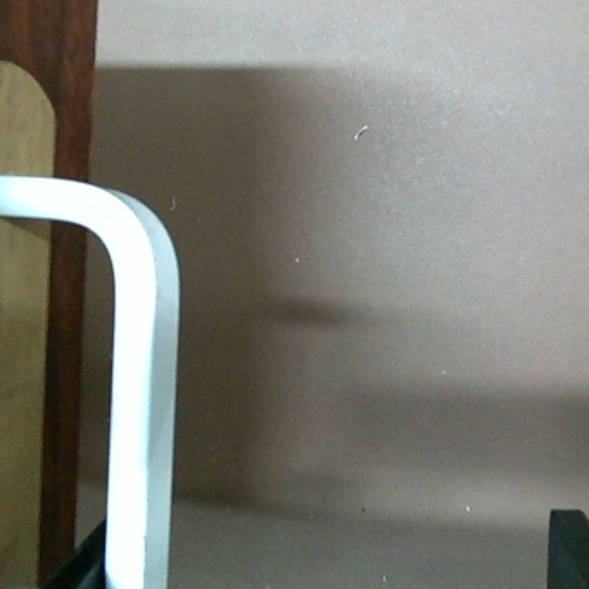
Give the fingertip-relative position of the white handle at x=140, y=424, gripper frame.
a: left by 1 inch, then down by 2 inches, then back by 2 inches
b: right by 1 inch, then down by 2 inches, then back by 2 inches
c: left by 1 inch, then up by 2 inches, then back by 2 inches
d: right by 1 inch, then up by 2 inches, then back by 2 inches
c
